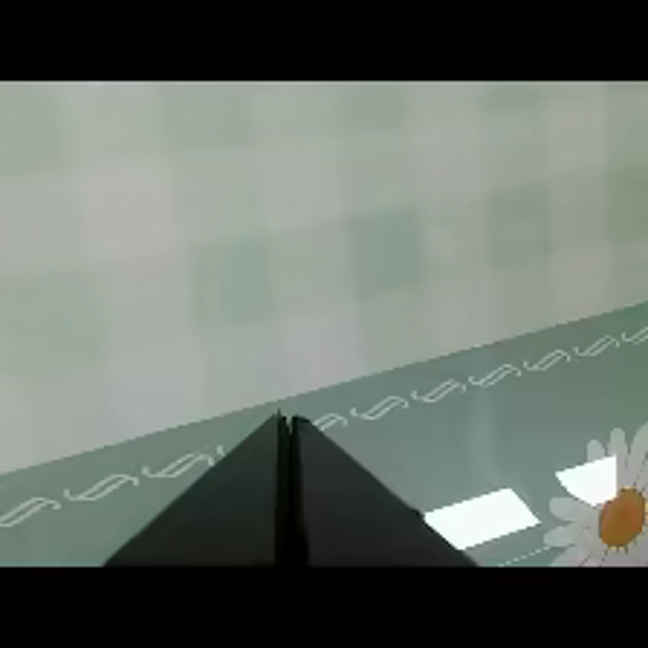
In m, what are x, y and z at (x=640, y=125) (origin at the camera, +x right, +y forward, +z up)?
(0.189, 0.387, 0.117)

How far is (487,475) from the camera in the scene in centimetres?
39.0

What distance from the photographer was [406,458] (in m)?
0.368

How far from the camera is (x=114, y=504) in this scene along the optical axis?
315 millimetres

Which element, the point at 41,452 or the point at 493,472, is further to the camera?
the point at 493,472

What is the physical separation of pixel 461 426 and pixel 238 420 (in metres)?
0.126

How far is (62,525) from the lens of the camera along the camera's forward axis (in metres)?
0.308

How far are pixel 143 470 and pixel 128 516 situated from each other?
0.023 meters

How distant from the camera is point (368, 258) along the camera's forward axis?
34.1 cm

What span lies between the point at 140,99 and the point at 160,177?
33 mm

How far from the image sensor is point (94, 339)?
0.300 meters

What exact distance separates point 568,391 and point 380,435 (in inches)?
4.81

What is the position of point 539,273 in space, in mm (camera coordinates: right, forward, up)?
(130, 380, 34)

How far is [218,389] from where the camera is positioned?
0.324m

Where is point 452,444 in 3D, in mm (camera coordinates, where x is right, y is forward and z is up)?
(82, 378, -59)

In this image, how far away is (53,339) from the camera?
0.293m

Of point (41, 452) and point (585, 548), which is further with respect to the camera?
point (585, 548)

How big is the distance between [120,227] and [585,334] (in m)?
0.266

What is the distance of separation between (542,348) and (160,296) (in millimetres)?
215

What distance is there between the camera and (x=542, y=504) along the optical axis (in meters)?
0.408
